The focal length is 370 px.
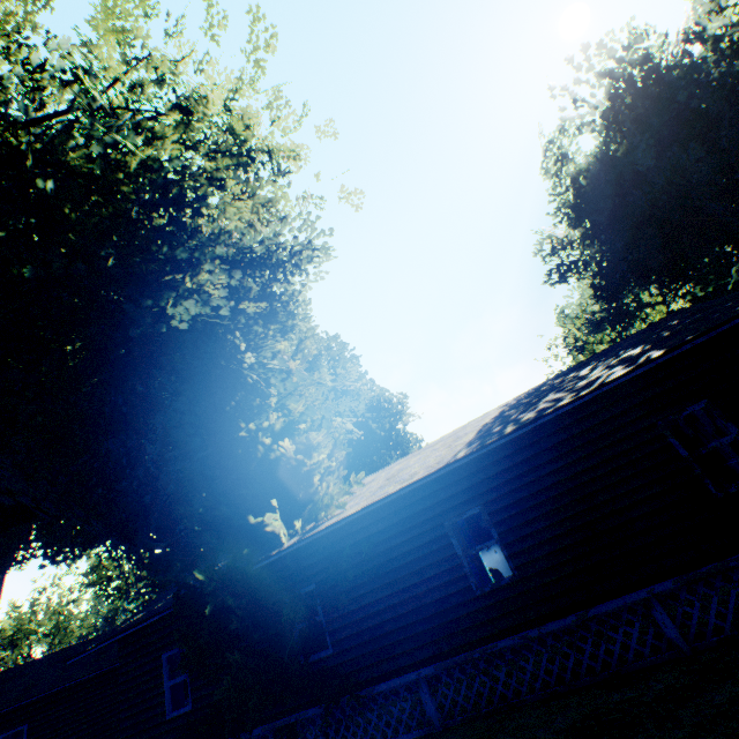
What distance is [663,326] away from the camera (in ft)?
34.1

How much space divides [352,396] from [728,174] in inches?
1005

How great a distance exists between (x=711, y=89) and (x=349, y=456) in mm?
31032

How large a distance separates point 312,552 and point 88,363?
25.4 feet

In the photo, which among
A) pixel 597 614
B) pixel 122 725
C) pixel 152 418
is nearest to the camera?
pixel 597 614

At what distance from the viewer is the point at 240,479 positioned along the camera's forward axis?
1183cm

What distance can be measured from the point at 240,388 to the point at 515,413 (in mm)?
8123

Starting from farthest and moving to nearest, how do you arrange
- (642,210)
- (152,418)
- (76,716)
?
(642,210)
(76,716)
(152,418)

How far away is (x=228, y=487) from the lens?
484 inches

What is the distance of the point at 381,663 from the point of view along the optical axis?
8570 millimetres

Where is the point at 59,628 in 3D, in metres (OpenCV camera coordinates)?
(-66.23, 55.38, 78.94)

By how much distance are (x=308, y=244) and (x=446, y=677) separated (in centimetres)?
1479

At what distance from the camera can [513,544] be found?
8.09m

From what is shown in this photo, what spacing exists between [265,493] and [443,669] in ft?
21.6

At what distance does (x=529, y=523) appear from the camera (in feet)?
26.5

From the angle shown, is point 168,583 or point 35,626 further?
point 35,626

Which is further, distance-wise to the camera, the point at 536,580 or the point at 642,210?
the point at 642,210

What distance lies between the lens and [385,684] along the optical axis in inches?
327

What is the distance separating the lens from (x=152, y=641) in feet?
38.6

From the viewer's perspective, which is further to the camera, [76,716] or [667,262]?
[667,262]

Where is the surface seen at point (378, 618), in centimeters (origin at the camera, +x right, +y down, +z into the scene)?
(21, 600, 891)

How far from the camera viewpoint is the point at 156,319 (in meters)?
10.9

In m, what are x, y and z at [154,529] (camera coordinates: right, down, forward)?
(-7.96, 5.91, 13.66)
